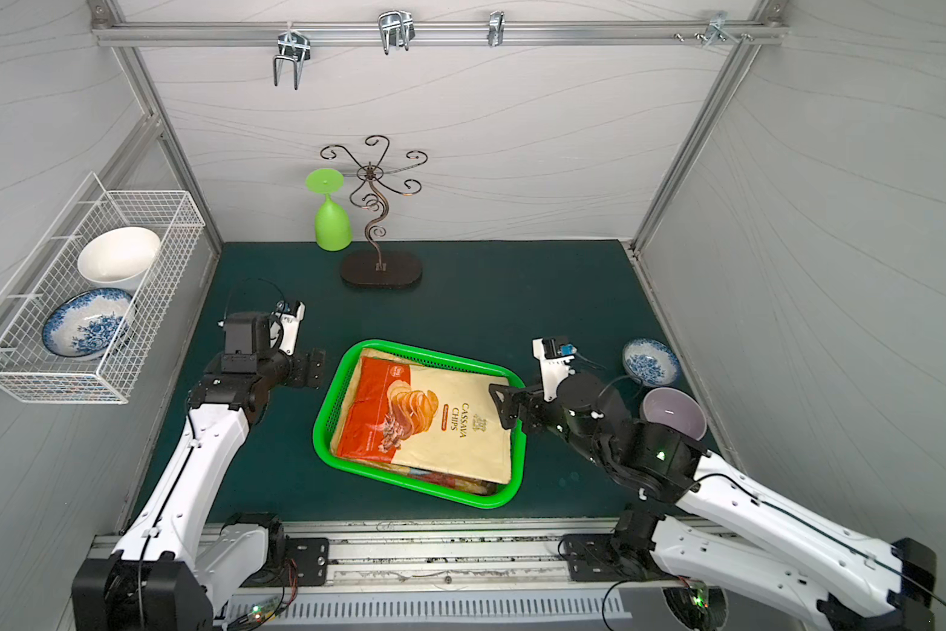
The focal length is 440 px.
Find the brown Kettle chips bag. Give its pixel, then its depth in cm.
(461, 484), 78.8 cm
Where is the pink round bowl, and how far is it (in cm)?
(675, 409), 90.6 cm
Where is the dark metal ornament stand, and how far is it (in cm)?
(362, 269), 117.1 cm
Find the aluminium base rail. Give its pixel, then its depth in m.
(450, 570), 0.742 m
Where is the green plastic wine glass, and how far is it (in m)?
(334, 237), 0.988 m
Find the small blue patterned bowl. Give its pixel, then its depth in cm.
(652, 363), 99.3 cm
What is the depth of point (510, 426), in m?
0.67
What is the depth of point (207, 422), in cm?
52.0
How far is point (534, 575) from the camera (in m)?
0.74
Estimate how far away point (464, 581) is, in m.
0.74
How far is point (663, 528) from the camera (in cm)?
64.6
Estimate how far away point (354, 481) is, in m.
0.76
